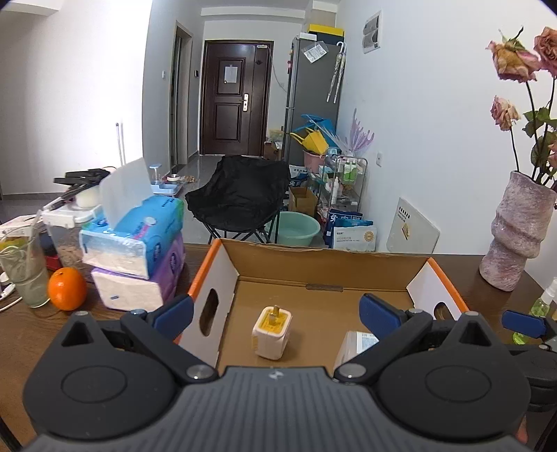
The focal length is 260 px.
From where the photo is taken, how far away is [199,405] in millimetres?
46

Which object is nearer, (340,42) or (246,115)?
(340,42)

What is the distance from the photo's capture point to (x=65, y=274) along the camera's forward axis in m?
0.27

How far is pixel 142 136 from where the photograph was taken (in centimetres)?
214.1

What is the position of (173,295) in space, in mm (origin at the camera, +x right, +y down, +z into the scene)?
(-142, 86, 328)

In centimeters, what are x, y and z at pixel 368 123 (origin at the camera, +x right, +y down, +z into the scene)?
(70.2, -83.4, 180.1)

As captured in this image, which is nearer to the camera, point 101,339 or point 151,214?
point 101,339

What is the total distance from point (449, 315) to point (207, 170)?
354.5 centimetres

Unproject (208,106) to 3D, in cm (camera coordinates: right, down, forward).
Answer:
(-116.7, -213.5, 396.2)

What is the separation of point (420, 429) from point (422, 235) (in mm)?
1270

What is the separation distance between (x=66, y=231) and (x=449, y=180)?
1.25 m

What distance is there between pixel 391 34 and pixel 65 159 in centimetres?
328.9

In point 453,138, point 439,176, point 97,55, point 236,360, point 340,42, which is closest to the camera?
point 236,360

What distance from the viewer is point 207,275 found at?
290 millimetres

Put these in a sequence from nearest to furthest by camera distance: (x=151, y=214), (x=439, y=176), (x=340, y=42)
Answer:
1. (x=151, y=214)
2. (x=439, y=176)
3. (x=340, y=42)

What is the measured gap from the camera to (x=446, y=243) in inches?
36.98

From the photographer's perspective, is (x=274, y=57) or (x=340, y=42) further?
(x=274, y=57)

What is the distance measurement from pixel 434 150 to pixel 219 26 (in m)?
4.11

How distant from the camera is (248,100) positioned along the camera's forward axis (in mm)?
3965

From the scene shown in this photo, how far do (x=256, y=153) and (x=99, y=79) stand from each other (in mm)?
2971

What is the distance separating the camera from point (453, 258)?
495 mm

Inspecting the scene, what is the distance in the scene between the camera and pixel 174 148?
129.13 inches

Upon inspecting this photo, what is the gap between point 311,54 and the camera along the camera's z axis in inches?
88.74
